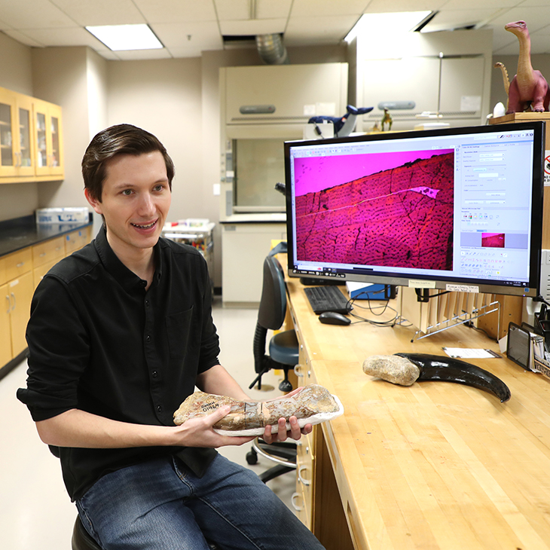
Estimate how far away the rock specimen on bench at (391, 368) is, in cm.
112.3
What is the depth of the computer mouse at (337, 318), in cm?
157.9
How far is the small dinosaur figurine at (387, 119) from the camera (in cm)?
330.7
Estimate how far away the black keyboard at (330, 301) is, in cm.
184.3
